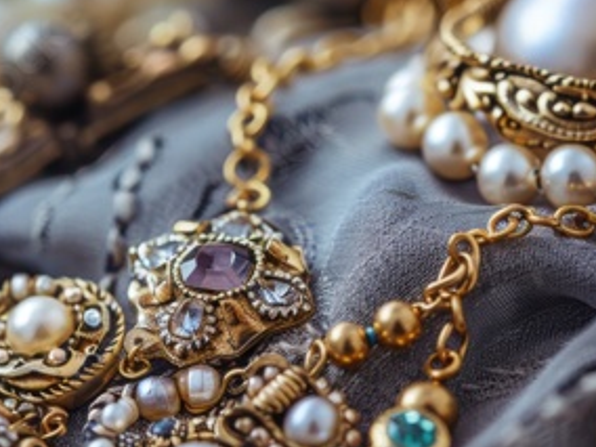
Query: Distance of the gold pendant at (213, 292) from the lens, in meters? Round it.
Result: It's about 0.22 m away.
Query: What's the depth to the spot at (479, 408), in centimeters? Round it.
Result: Approximately 21 cm.
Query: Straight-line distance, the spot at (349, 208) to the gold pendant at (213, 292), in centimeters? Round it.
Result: 2 cm or so.
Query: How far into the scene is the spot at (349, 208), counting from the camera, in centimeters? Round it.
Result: It's about 23 cm away.
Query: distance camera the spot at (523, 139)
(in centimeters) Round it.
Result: 24 cm, roughly.
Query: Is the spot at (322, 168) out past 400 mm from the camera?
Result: no
